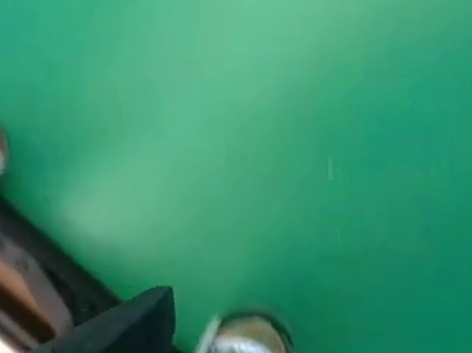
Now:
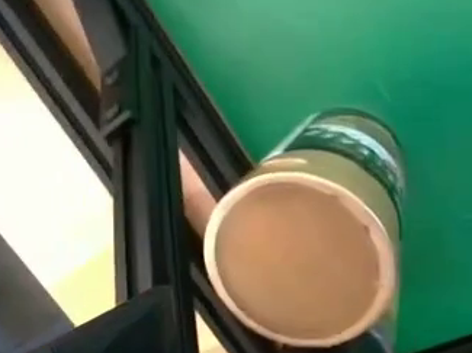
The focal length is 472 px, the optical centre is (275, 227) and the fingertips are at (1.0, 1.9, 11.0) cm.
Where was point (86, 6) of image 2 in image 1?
[33, 282]
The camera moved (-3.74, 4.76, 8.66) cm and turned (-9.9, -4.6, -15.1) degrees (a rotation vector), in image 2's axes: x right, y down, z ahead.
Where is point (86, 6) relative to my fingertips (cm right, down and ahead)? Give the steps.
Same point in image 1: (33, 282)
Lens distortion: small
Without the rotation = (33, 282) rotated by (9.9, 4.6, 15.1) degrees = (82, 142)
Parallax in y = 142 - 6 = 136 px
Pixels from centre = 142 - 227 = -85 px
Depth = (focal length * move down - pixels from centre * move ahead) / parallax = (472 * 4.76 - (-85) * 8.66) / 136 = (2246.72 - (-736.1)) / 136 = 2982.82 / 136 = 21.9 cm
Right of the camera = (x - centre x) * depth / focal length = (86 - 275) * 21.9 / 472 = -8.8 cm
Down from the camera = (y - centre y) * depth / focal length = (6 - 227) * 21.9 / 472 = -10.3 cm
From the fingertips = (right, down, depth) - fingertips = (-8.8, -10.3, 21.9) - (1.0, 1.9, 11.0) = (-9.8, -12.2, 10.9) cm
Would the fingertips close on that exact spot? no
